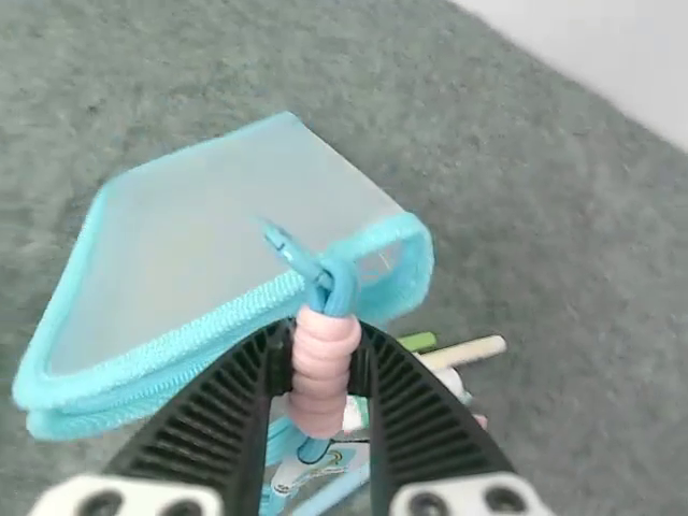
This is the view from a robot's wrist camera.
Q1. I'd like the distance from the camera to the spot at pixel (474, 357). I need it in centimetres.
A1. Roughly 33.6 centimetres

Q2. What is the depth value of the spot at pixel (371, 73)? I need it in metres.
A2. Roughly 0.373 metres

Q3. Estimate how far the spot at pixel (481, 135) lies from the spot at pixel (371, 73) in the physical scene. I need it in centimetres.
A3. Roughly 9.8 centimetres

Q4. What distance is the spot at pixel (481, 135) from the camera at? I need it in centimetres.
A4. Roughly 38.2 centimetres

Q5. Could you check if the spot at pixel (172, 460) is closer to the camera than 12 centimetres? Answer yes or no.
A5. Yes

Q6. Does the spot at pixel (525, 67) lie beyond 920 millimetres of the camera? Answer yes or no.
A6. No

